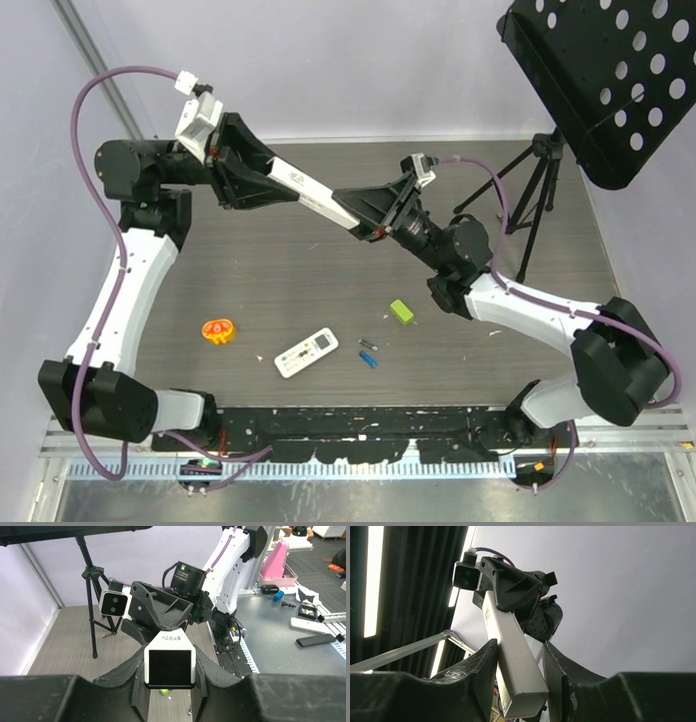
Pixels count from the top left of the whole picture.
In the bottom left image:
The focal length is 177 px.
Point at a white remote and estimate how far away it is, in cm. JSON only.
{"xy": [169, 644], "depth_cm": 11.1}
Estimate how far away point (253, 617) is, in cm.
81.5
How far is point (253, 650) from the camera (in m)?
0.689
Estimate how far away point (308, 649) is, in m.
0.683
